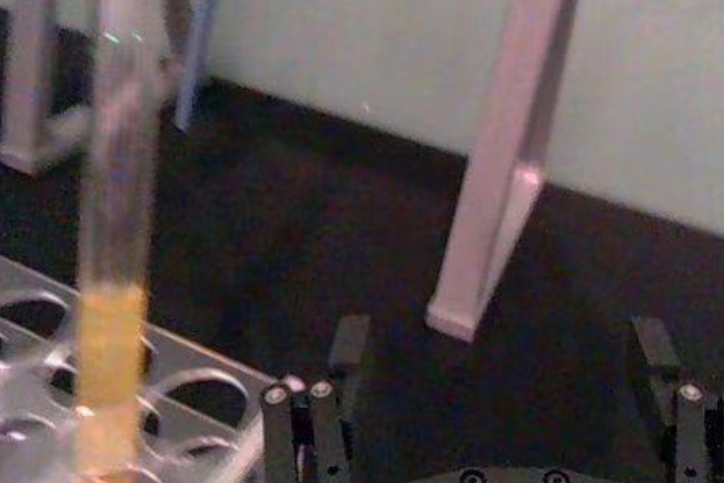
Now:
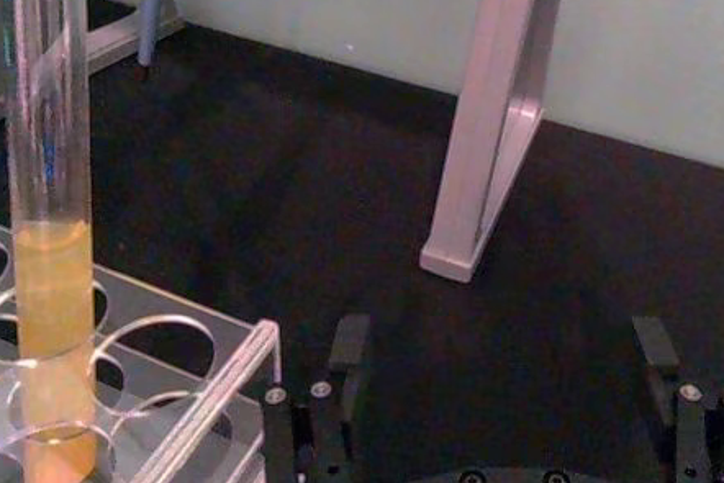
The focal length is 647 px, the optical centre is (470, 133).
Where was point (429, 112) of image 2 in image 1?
[440, 171]
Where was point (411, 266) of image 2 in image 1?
[418, 323]
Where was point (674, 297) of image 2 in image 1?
hidden
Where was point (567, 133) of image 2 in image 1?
[567, 197]
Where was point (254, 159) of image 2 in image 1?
[274, 215]
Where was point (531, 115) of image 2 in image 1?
[534, 180]
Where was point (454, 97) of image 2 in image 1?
[463, 158]
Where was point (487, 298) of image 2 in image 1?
[489, 350]
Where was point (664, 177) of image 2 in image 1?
[658, 241]
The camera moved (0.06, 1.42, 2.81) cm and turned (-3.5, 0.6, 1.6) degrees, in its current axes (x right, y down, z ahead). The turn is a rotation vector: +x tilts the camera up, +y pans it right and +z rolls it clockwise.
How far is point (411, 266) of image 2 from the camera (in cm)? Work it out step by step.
In image 1: (418, 323)
Lens distortion: small
With the camera's turn undone = (418, 323) rotated by (3.5, -0.6, -1.6) degrees = (417, 282)
Shift in y = 282 - 266 = 16 px
Pixels from centre = 282 - 133 = 149 px
Depth = (focal length * move down - pixels from centre * move ahead) / shift = (647 * 1.42 - 149 * 2.81) / 16 = (918.74 - 418.69) / 16 = 500.05 / 16 = 31.3 cm
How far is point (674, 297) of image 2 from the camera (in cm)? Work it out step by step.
In image 1: hidden, so can't triangulate
Depth: about 32.1 cm
